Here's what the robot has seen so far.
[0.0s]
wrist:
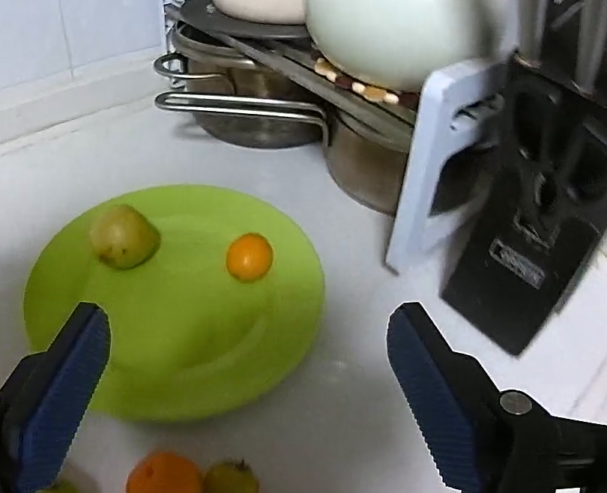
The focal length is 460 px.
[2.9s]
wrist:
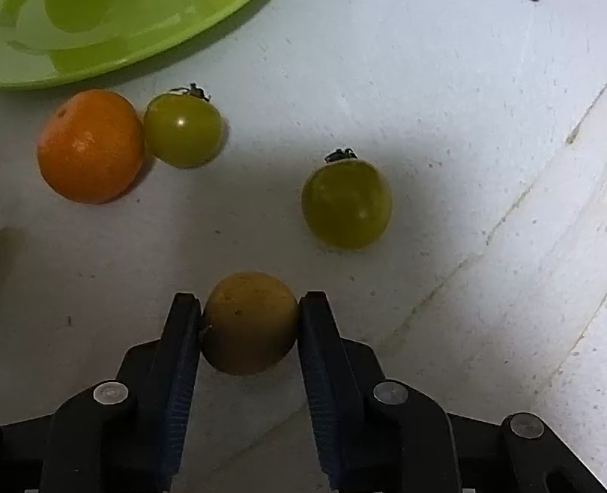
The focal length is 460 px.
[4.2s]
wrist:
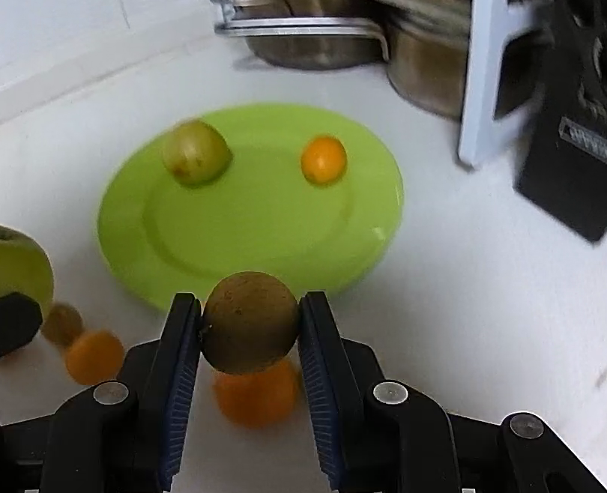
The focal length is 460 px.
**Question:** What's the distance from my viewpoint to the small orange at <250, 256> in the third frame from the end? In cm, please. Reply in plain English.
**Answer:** The estimated depth of the small orange at <250, 256> in the third frame from the end from the camera is 32.9 centimetres.

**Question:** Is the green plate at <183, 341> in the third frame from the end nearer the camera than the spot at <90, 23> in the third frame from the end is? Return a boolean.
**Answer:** true

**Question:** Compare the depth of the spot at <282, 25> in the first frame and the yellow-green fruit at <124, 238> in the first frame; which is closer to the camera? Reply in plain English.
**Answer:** Of the spot at <282, 25> in the first frame and the yellow-green fruit at <124, 238> in the first frame, the one in front from the camera's view is the yellow-green fruit at <124, 238> in the first frame.

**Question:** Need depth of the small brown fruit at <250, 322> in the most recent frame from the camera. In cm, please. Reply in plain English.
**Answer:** The z-distance from the camera to the small brown fruit at <250, 322> in the most recent frame is 10.9 centimetres.

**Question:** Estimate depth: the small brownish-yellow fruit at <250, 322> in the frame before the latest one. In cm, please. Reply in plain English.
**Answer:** The depth at the small brownish-yellow fruit at <250, 322> in the frame before the latest one is 11.0 centimetres.

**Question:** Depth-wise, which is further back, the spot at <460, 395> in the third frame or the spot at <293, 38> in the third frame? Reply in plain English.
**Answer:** Ranking the spot at <460, 395> in the third frame and the spot at <293, 38> in the third frame by depth, the farther comes out as the spot at <293, 38> in the third frame.

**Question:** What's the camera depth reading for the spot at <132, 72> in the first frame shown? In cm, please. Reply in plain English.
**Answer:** The range from the camera to the spot at <132, 72> in the first frame shown is 52.3 centimetres.

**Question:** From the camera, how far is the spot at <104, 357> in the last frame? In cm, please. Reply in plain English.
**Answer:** Judging by eye, the spot at <104, 357> in the last frame is 23.1 centimetres from the camera.

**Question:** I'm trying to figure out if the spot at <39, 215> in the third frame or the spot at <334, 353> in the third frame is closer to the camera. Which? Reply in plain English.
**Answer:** From the camera's viewpoint, the closer of the spot at <39, 215> in the third frame and the spot at <334, 353> in the third frame is the spot at <334, 353> in the third frame.

